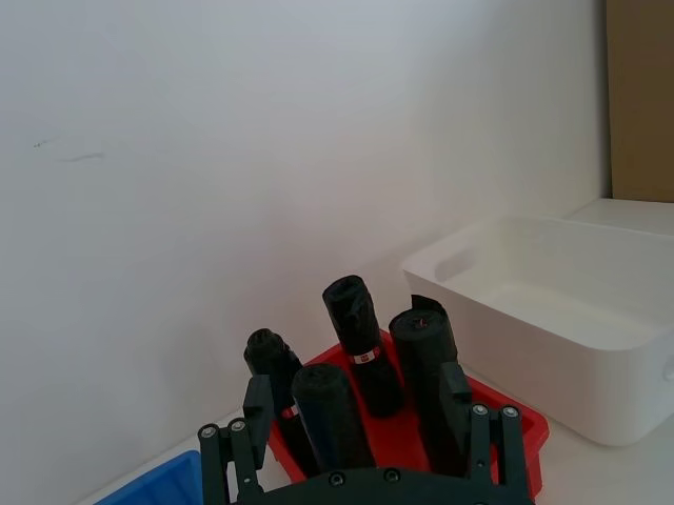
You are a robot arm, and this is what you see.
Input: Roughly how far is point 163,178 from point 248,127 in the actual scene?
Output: roughly 11.3 centimetres
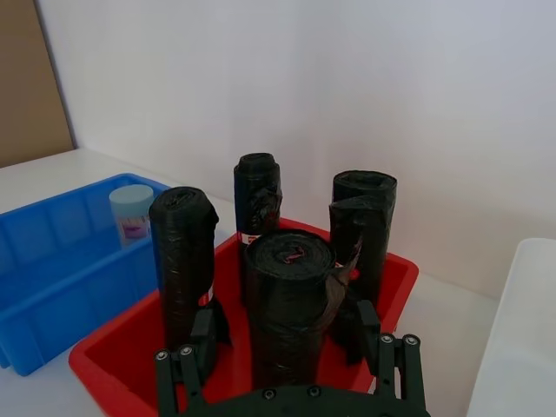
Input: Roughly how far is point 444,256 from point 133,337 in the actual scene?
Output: roughly 34.0 centimetres
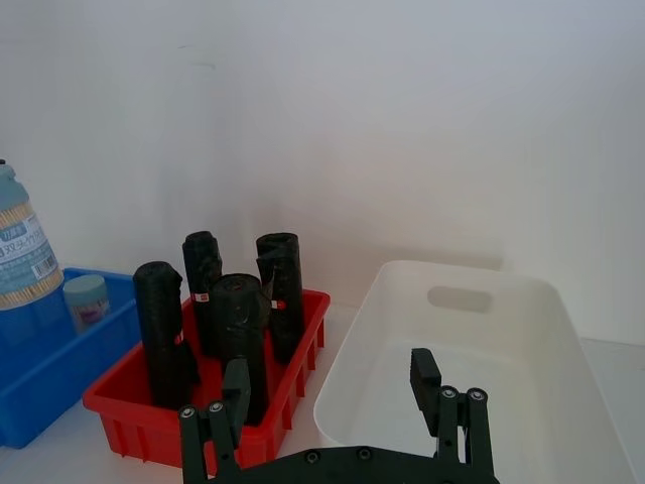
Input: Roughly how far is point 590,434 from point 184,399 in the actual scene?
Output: roughly 36.7 centimetres
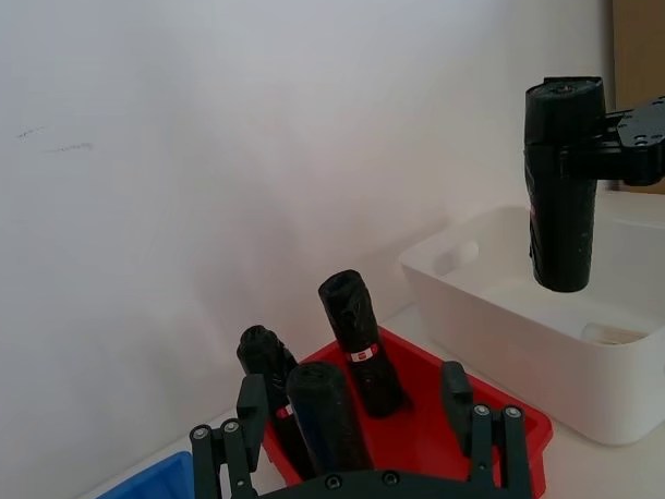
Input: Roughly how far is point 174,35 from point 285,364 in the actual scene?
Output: roughly 34.9 centimetres
